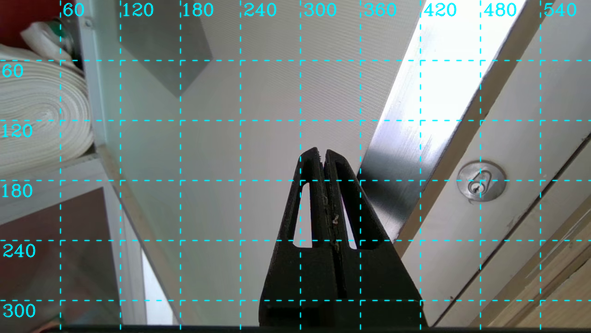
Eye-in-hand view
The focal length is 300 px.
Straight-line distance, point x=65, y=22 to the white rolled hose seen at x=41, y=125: 20 centimetres.
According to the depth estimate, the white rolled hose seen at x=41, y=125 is 55 centimetres from the camera.
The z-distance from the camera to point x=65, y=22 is 56 centimetres.
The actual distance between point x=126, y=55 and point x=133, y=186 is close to 22 centimetres.
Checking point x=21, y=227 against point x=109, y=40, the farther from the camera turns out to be point x=21, y=227.
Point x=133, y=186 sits 53 centimetres from the camera.
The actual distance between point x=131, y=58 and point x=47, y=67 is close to 23 centimetres.
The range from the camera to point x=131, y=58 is 42 centimetres.
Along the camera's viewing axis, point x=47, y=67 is 52 centimetres out.
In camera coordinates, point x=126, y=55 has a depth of 43 centimetres.
